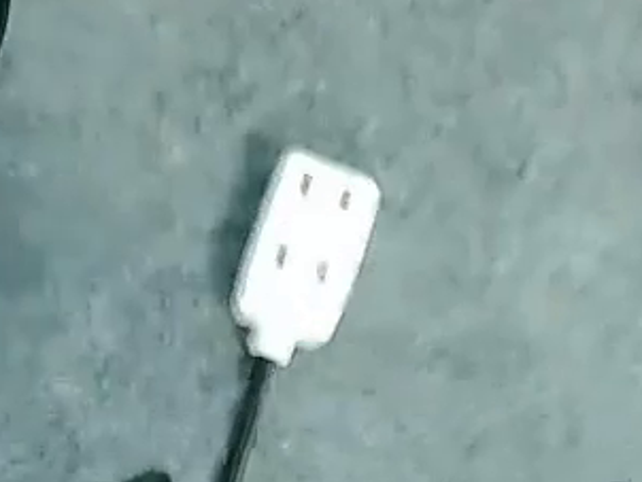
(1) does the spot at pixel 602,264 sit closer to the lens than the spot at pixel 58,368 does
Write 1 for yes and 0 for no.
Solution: 0
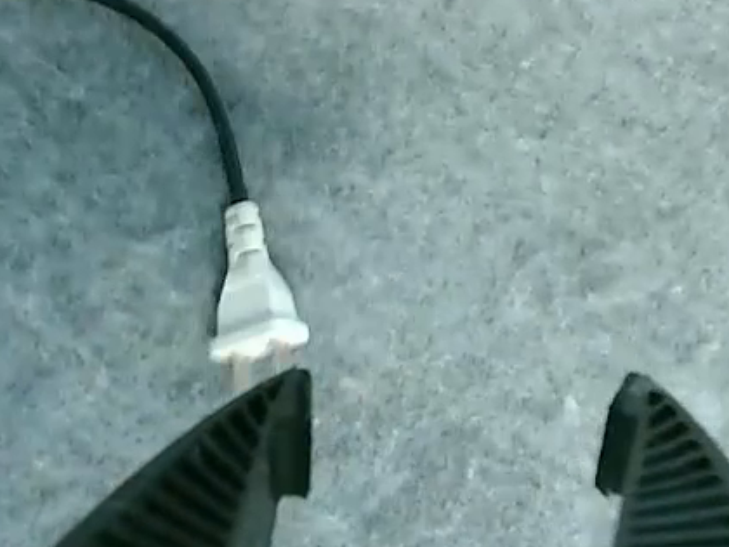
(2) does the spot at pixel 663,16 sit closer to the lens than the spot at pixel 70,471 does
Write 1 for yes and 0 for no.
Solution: 0
